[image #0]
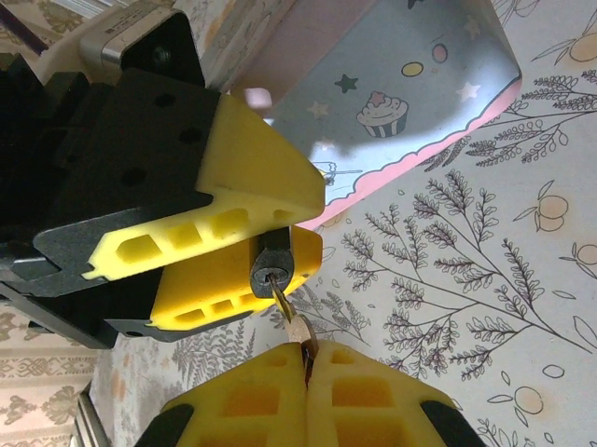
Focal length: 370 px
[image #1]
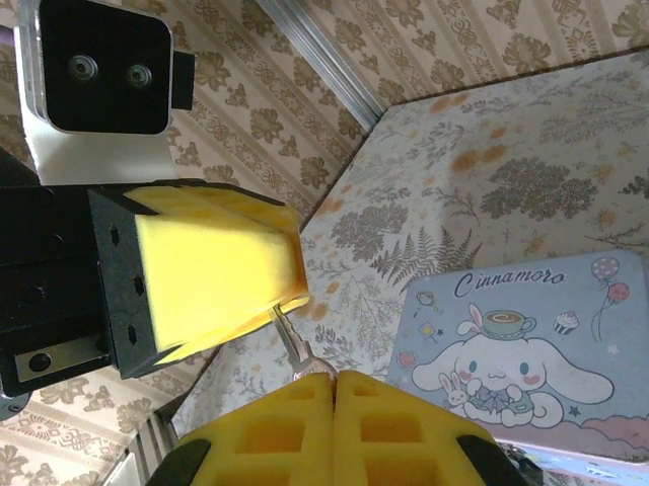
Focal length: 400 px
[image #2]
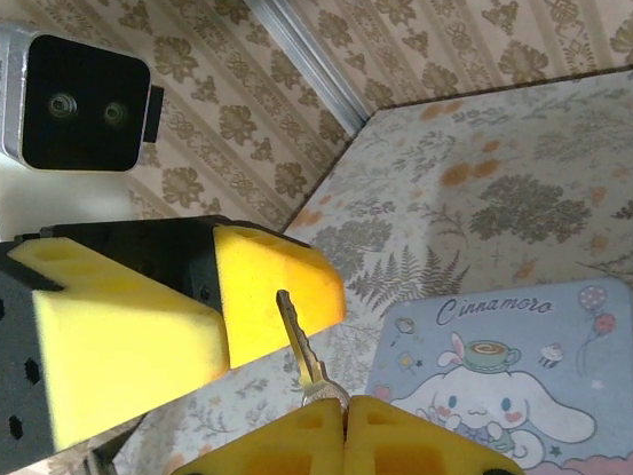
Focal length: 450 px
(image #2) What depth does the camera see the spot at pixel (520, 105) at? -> Estimated at 553 millimeters.
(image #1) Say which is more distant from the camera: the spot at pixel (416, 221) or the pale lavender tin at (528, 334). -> It would be the spot at pixel (416, 221).
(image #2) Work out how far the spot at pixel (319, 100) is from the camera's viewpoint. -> Somewhere near 849 millimeters.
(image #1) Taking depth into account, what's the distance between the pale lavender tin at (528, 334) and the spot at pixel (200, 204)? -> roughly 236 millimeters
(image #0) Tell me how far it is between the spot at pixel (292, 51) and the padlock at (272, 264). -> Around 65 millimeters.
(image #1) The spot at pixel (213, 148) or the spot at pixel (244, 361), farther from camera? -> The spot at pixel (213, 148) is deeper.
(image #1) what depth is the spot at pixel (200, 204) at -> The spot at pixel (200, 204) sits about 114 millimeters away.
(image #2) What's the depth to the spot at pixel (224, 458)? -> About 68 millimeters from the camera.
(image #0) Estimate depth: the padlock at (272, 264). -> Estimated at 108 millimeters.
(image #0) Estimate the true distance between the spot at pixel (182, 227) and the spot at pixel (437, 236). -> roughly 120 millimeters
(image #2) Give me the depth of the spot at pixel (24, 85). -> Estimated at 133 millimeters.
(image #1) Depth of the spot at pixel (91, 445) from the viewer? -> I'd say 667 millimeters.
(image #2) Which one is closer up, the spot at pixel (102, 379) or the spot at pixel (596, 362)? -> The spot at pixel (102, 379) is closest.
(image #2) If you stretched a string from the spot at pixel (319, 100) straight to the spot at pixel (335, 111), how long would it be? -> Just about 38 millimeters.
